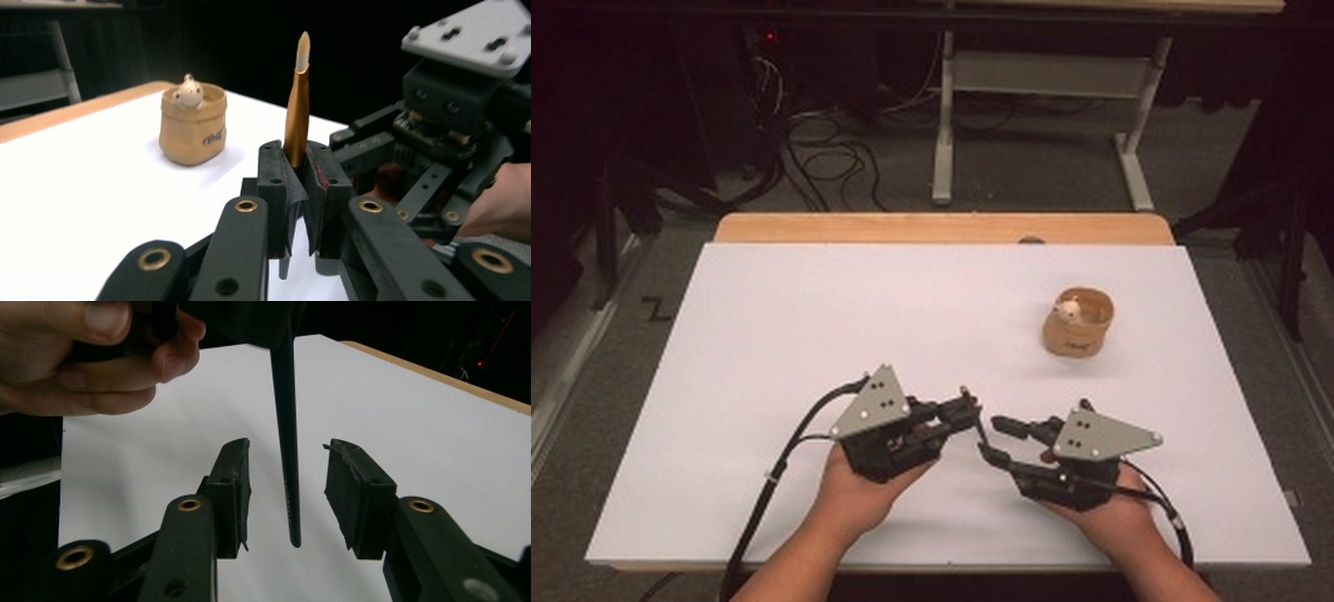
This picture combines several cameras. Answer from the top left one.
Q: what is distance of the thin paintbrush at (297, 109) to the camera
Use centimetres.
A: 9.7 cm
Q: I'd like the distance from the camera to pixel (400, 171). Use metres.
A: 0.211 m
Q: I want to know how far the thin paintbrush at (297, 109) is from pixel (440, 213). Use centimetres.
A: 9.8 cm
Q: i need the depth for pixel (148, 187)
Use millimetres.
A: 294 mm
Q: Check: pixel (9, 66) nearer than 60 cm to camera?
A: No
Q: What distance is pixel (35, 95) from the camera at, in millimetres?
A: 1397 mm
